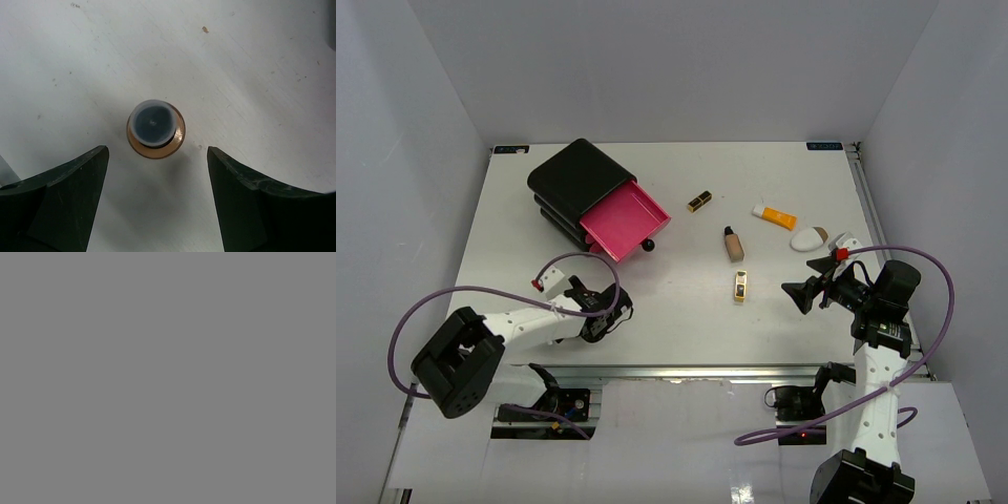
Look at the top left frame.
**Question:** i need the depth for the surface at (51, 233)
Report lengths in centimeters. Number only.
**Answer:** 7.8

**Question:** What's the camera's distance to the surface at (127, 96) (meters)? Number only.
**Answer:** 0.178

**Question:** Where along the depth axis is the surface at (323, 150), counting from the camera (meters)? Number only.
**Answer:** 0.177

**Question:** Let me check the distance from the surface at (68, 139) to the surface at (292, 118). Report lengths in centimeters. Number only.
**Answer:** 19.5

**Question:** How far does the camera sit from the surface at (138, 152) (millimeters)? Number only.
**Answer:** 173

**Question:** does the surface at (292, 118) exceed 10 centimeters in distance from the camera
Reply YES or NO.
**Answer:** YES

